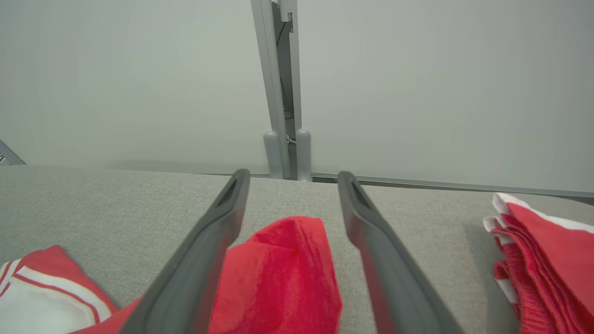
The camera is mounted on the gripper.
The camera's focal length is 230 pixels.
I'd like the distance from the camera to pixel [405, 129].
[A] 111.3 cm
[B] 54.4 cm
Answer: B
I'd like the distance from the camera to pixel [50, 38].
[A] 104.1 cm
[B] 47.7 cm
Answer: B
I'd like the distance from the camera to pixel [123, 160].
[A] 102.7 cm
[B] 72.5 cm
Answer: B
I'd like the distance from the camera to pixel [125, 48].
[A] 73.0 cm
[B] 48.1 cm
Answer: B
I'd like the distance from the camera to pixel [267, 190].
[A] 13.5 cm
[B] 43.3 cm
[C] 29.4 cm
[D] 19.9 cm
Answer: C
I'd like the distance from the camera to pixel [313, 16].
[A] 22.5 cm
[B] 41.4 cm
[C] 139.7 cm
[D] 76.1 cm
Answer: B
